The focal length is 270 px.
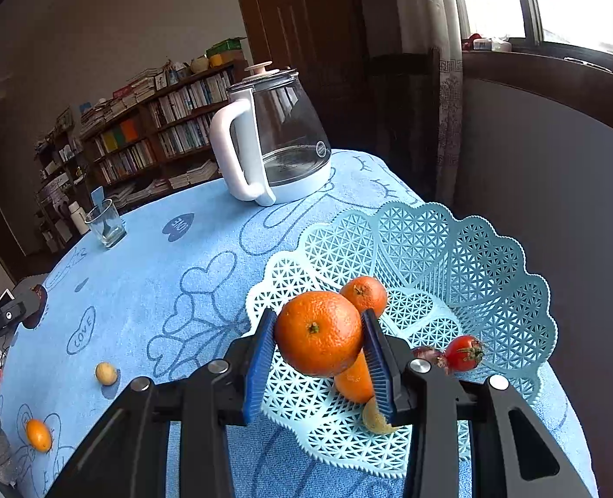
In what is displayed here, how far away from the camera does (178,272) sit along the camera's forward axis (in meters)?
0.310

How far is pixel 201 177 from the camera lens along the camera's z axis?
1863 mm

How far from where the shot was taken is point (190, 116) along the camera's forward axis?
5.186ft

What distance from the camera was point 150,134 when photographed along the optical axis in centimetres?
165.0

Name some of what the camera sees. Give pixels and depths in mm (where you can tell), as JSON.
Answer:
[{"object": "tan fruit", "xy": [105, 373], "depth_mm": 191}, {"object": "small orange fruit", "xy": [39, 434]}, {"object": "red tomato", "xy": [463, 352], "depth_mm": 143}, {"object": "small yellow fruit", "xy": [376, 420], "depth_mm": 121}, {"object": "light blue lattice basket", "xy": [494, 277], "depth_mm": 175}]

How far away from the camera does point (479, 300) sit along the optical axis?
0.180 metres

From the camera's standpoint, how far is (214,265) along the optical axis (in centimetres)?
30.4

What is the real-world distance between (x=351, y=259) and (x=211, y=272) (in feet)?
0.533

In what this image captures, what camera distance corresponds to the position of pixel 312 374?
3.88 inches

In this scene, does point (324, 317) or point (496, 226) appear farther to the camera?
point (496, 226)

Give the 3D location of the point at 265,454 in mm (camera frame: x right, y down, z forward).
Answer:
(-30, 140, 142)

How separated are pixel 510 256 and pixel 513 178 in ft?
2.312

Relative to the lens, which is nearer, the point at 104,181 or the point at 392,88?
the point at 392,88

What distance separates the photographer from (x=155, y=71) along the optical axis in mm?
1380

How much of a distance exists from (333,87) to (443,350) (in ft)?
6.123

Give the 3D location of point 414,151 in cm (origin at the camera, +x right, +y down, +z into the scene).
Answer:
(48.6, -44.3, 108.3)

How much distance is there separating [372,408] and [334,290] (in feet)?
0.387

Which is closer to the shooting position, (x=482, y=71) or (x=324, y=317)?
(x=324, y=317)
